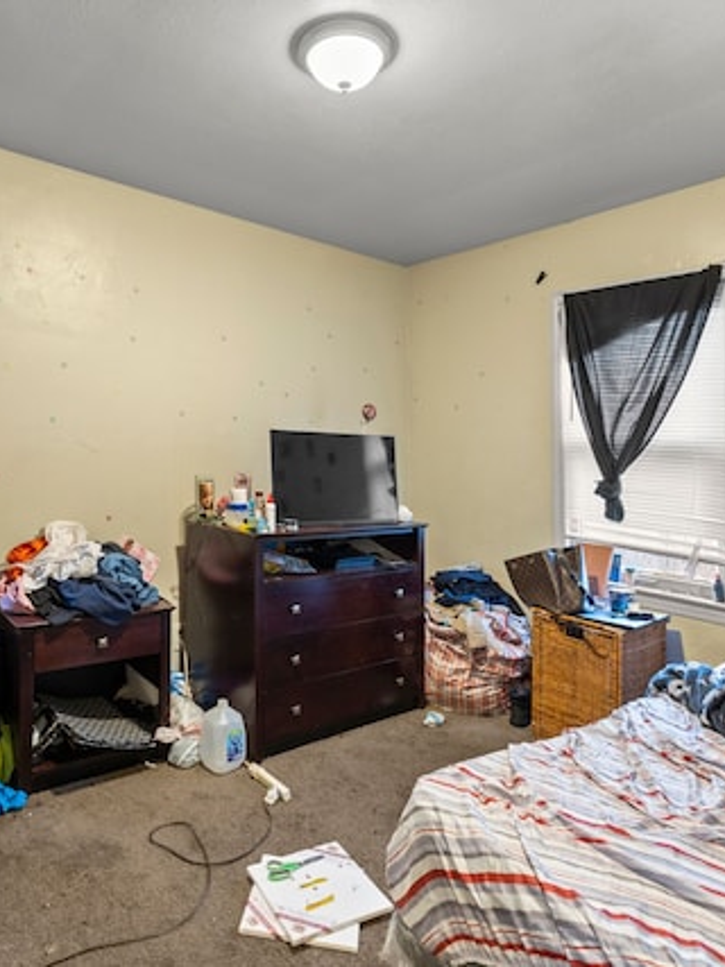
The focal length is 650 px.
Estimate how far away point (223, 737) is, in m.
2.521
